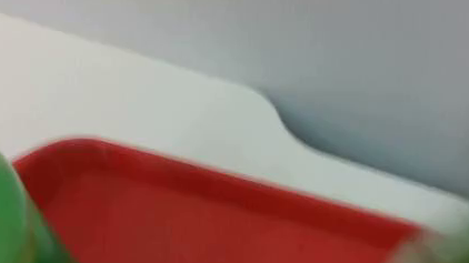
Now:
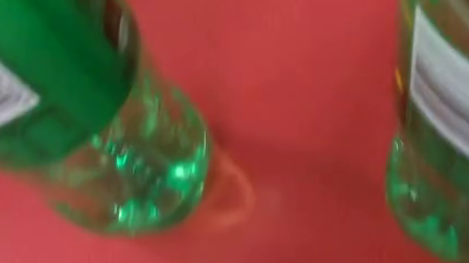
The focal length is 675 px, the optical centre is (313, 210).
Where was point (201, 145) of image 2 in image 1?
out of view
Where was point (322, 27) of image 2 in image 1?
out of view
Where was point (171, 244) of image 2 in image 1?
out of view
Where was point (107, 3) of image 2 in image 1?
out of view
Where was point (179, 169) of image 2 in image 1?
out of view
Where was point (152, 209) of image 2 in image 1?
out of view
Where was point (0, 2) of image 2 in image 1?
out of view
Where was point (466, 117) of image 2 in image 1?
out of view
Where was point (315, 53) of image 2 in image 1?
out of view
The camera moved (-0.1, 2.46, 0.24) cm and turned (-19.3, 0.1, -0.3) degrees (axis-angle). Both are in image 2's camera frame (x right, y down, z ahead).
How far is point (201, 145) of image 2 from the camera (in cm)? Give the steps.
In image 1: out of view, so can't triangulate
Depth by eye: about 24.3 cm
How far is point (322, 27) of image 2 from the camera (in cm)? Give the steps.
In image 1: out of view, so can't triangulate
Depth by eye: about 28.1 cm
